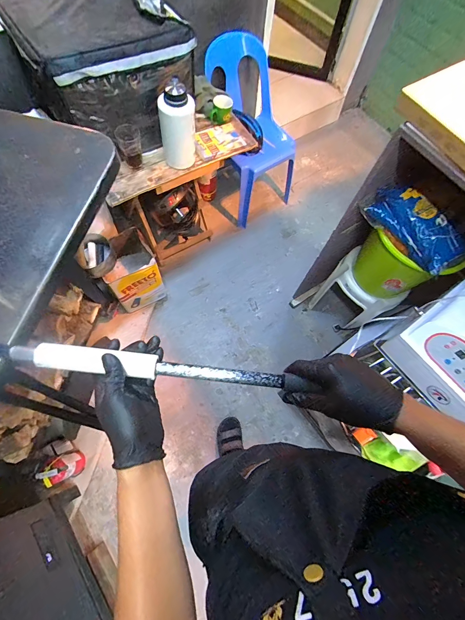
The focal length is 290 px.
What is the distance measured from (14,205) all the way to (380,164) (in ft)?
2.971

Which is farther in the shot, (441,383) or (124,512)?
(441,383)

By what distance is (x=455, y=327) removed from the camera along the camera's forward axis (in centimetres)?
74.7

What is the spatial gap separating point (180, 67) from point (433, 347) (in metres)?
1.177

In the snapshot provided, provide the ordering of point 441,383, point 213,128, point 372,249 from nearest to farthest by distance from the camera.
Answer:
point 441,383, point 372,249, point 213,128

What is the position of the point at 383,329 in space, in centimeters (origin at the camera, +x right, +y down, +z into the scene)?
(51.7, 6.6, 100.6)

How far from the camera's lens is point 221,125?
127.0 centimetres

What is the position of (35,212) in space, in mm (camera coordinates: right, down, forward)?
(-328, -162, 489)

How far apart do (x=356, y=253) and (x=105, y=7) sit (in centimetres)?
124.5

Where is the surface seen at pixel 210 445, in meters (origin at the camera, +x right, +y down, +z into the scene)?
(-0.108, 0.657, 1.419)

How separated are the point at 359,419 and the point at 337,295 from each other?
4.367 feet

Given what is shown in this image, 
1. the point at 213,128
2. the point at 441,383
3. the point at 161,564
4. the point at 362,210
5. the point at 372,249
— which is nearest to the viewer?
the point at 161,564

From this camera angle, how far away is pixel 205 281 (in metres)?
1.814

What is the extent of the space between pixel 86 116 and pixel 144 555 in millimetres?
1166

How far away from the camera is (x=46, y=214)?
19.19 inches

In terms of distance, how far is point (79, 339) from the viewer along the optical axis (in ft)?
3.953

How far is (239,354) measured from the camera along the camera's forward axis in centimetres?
161.6

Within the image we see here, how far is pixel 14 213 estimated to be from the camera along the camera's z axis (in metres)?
0.487

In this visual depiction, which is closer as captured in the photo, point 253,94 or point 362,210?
point 362,210

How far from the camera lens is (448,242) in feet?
2.892

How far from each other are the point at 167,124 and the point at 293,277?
104.1 centimetres

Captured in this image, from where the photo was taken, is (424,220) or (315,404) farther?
(424,220)

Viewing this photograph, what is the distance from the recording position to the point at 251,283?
1.772 meters
